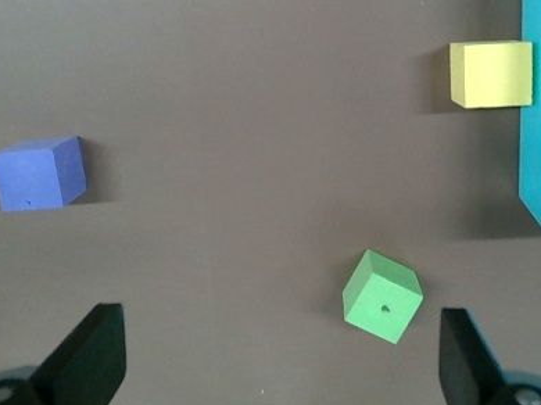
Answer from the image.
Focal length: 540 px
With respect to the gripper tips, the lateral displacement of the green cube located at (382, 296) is 7.4 cm right.
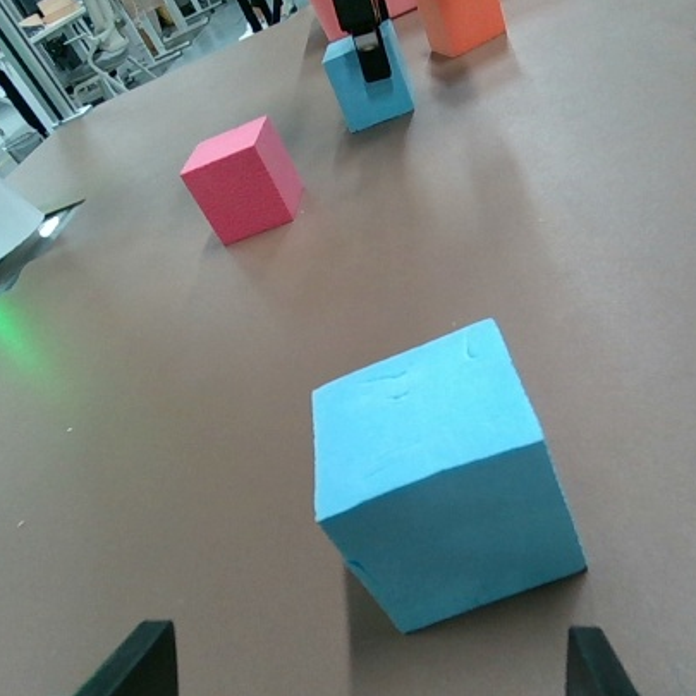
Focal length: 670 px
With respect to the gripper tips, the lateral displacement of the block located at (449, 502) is 1.8 cm right.
